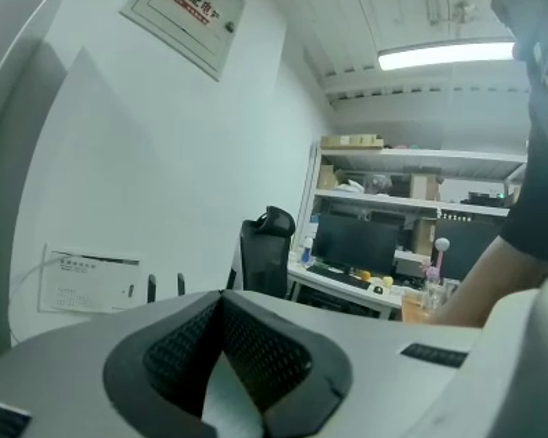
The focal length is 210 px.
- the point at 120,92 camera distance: 43.8 centimeters.
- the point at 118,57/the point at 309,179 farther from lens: The point at 309,179.
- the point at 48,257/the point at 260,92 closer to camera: The point at 48,257.
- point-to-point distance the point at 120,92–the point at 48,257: 55.7 centimeters.
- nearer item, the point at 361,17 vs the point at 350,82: The point at 361,17.
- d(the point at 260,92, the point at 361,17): 146.8 centimeters.
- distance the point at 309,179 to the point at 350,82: 131.0 centimeters.
